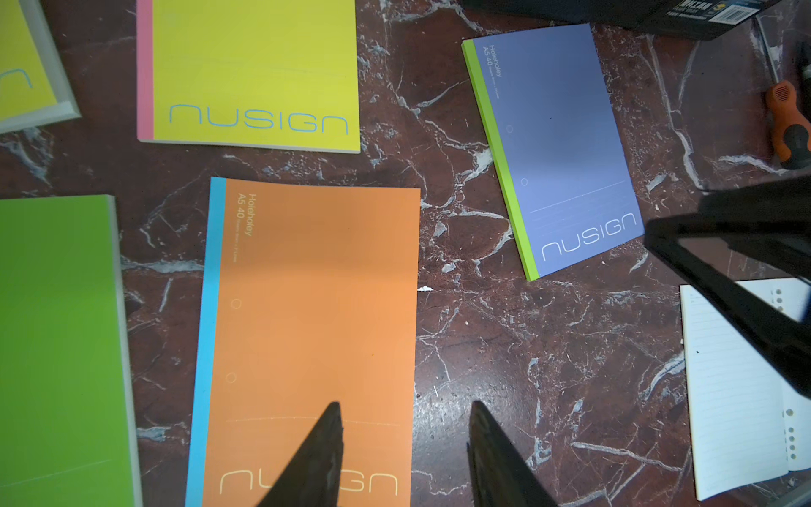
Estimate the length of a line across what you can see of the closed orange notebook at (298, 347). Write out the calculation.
Real size: about 14.9 cm
Endpoints: (198, 342), (414, 354)
Apparent size = sqrt((414 - 198)^2 + (354 - 342)^2) = 216 px
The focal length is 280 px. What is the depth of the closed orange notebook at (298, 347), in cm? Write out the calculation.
Depth = focal length * real size / apparent size = 280 * 14.9 / 216 = 19.3 cm
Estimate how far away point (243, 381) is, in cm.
19.7
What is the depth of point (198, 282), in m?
0.198
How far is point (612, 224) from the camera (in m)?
0.285
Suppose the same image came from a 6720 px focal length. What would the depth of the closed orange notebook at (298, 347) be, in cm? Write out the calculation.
Depth = focal length * real size / apparent size = 6720 * 14.9 / 216 = 463.6 cm
